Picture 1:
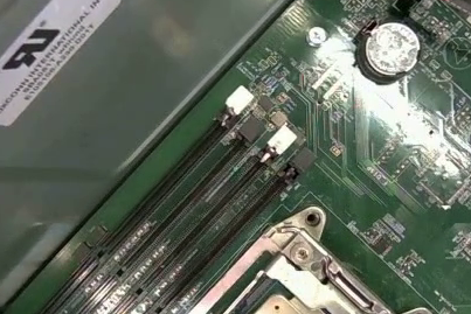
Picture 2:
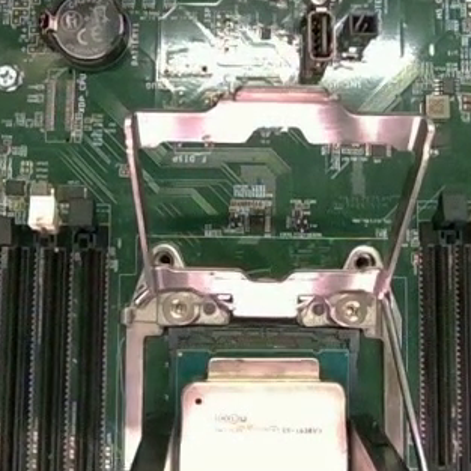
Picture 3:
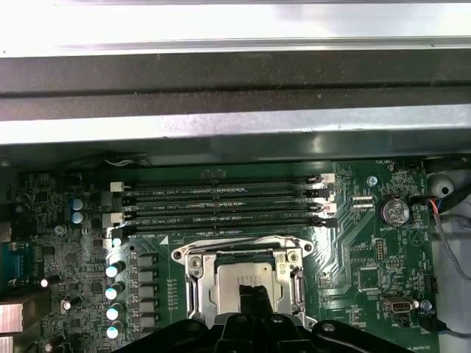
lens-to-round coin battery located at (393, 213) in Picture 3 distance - 21.2 cm
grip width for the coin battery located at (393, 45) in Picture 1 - 2.3 cm
